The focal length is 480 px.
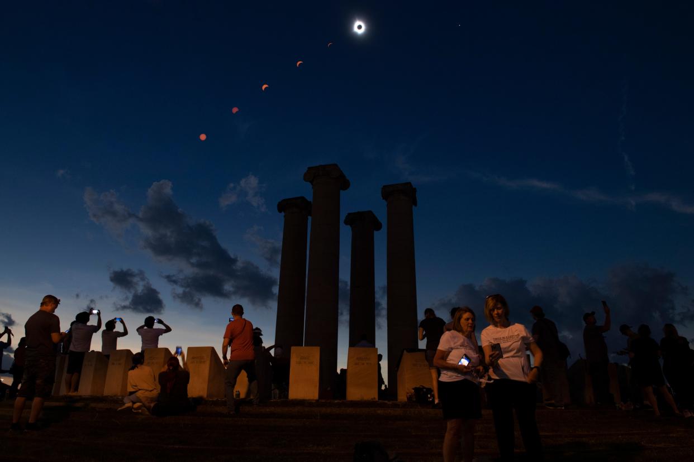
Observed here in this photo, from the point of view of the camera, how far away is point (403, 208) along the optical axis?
84.5 feet

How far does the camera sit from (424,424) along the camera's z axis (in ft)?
30.7

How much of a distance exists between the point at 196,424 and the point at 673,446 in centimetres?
861

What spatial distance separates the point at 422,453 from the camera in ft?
23.1

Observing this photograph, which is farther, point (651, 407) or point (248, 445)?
point (651, 407)

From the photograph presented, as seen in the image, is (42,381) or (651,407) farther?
(651,407)

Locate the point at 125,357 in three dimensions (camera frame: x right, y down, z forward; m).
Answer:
(-6.91, 3.95, 14.89)

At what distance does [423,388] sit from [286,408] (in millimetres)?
3322

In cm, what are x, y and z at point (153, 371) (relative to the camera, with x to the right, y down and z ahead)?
(-523, 382, 1293)

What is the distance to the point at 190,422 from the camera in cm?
995

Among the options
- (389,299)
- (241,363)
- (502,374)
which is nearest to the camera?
(502,374)

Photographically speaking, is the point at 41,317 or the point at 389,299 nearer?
the point at 41,317

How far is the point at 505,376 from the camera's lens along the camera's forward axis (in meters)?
4.96

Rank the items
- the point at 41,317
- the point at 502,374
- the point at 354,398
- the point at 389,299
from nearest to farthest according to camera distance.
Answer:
the point at 502,374 → the point at 41,317 → the point at 354,398 → the point at 389,299

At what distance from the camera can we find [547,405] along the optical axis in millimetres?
11664

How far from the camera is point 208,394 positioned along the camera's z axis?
13.1m

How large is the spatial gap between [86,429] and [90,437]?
90cm

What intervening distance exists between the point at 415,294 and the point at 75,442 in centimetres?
1860

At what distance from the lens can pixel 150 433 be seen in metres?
8.95

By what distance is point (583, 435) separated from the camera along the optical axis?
852 cm

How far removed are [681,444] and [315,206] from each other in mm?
19291

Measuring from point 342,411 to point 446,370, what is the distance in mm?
6061

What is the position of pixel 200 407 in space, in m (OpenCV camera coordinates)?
(-3.46, 4.16, 11.27)
